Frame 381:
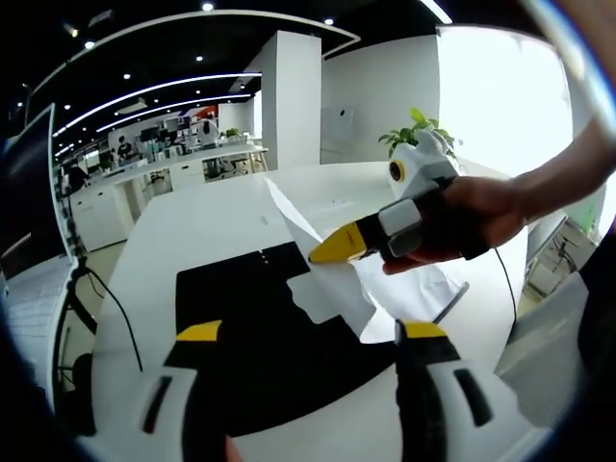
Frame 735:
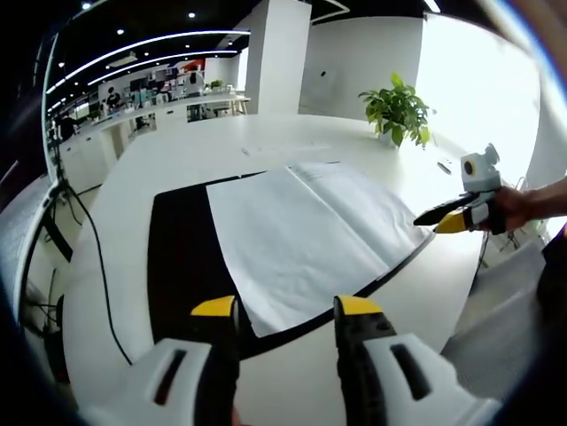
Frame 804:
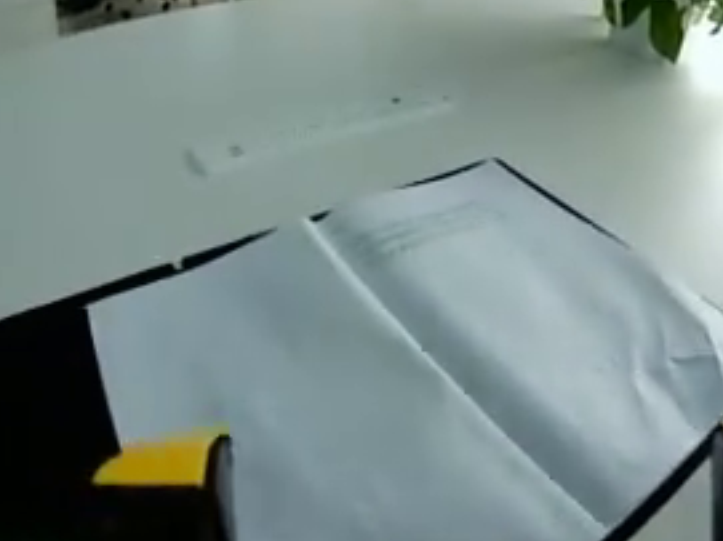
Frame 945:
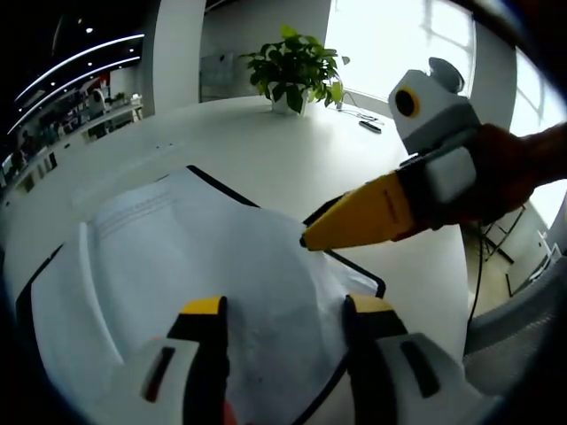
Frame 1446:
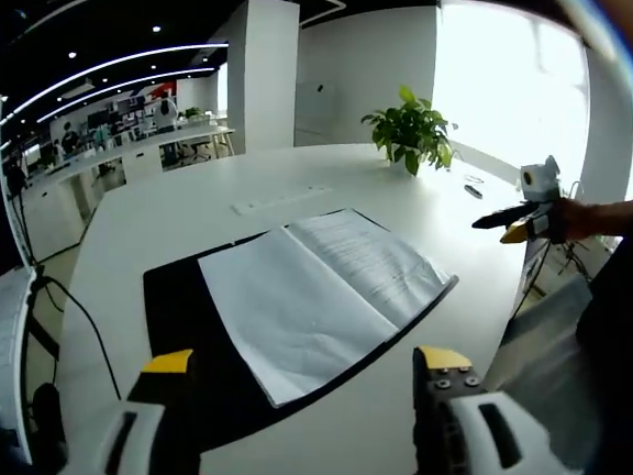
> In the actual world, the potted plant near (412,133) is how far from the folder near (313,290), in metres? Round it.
0.8 m
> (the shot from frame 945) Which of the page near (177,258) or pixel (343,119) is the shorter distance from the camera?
The page near (177,258)
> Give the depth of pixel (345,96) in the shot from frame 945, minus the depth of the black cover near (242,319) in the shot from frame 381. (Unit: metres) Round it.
1.5 m
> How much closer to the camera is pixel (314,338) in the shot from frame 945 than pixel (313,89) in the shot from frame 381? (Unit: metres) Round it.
2.4 m
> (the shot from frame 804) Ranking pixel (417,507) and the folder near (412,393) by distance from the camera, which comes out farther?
The folder near (412,393)
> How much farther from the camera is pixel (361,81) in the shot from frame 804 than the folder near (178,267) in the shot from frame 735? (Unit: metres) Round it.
0.5 m
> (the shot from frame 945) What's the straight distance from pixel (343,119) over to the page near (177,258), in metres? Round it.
0.8 m
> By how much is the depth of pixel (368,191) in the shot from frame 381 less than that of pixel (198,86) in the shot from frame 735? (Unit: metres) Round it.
2.5 m
